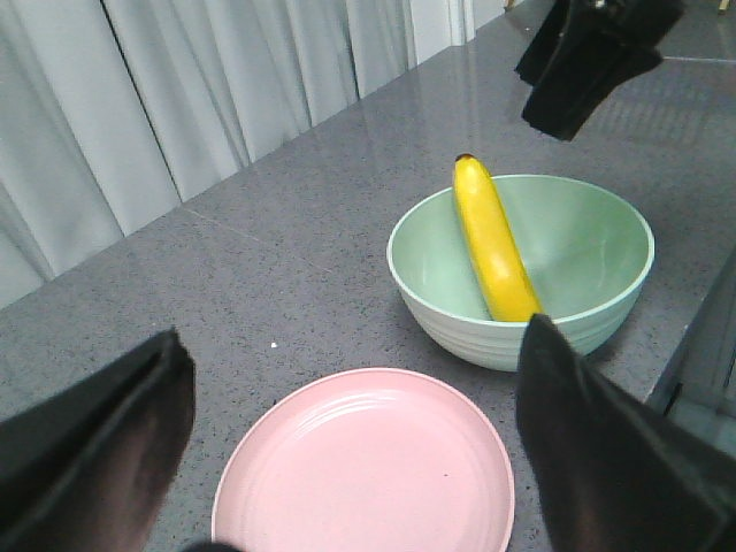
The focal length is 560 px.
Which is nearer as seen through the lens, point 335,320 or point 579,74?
point 579,74

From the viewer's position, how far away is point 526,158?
2.408 ft

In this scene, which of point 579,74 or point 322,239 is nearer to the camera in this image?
point 579,74

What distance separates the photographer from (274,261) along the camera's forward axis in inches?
25.47

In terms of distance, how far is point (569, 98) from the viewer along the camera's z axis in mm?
312

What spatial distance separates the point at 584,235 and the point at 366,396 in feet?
0.767

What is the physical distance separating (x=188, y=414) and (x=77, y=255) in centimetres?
69.5

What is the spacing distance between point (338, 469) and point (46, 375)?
333 millimetres

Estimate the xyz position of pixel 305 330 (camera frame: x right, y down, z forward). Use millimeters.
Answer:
(-61, 77, 542)

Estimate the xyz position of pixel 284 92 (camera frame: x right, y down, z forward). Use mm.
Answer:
(-132, -248, 887)

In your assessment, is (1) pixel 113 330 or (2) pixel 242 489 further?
(1) pixel 113 330

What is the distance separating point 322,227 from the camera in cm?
68.8

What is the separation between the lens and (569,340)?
37.9 centimetres

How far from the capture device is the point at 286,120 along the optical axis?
0.910m

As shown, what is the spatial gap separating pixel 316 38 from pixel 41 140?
1.441ft

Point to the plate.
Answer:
(368, 472)

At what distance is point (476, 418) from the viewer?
0.398 metres

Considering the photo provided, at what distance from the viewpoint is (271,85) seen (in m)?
0.863
